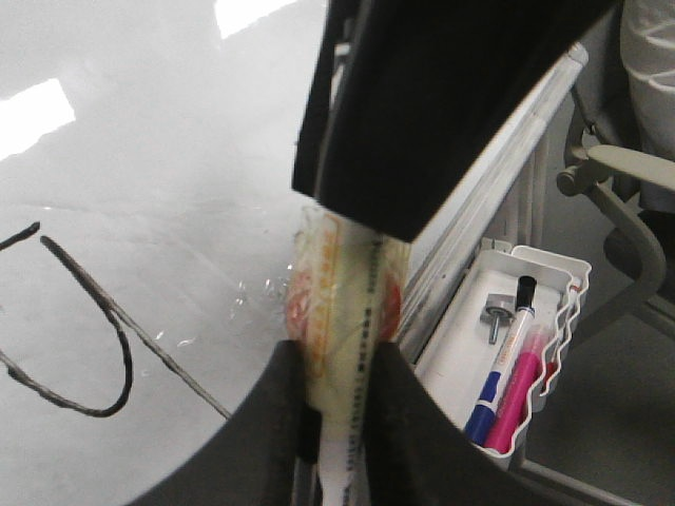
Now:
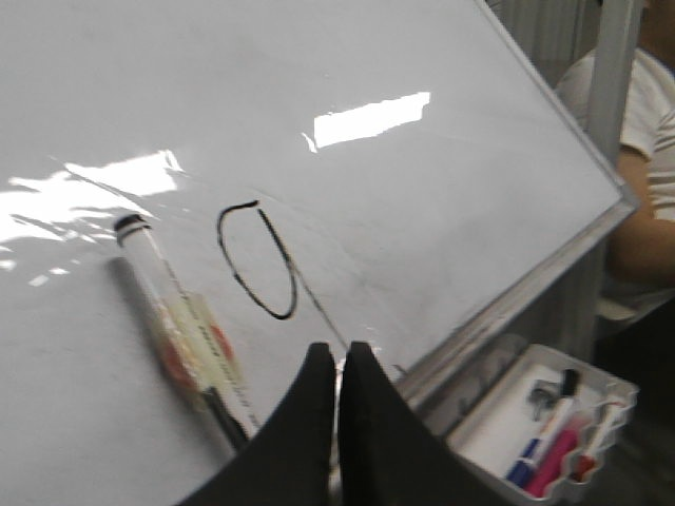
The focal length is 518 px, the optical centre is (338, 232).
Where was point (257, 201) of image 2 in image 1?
[39, 224]
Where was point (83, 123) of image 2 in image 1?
out of view
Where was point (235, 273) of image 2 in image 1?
[10, 369]
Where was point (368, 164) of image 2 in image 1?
[227, 106]
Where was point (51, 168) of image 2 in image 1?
out of view
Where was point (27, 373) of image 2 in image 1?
out of view
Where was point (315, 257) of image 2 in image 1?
[157, 287]
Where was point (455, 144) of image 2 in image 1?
hidden
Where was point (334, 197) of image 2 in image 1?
[178, 175]
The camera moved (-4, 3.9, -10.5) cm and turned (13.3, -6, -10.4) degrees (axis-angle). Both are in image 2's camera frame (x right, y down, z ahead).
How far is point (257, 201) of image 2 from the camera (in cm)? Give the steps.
Match in image 1: (39, 224)
Lens distortion: small
Without the rotation = (39, 224) rotated by (-13.3, 6, 10.4) degrees = (100, 295)
Shift in x = 100 - 257 = -157 px
Pixels from centre = 100 - 338 = -238 px
Depth = (focal length · move right - pixels from centre · move ahead) / shift = (518 · (-4) - (-238) · (-10.5)) / (-157) = (-2072 - 2499) / (-157) = -4571 / (-157) = 29.1 cm
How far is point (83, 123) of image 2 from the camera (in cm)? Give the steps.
Match in image 1: out of view, so can't triangulate
Depth by eye ≈ 25.2 cm
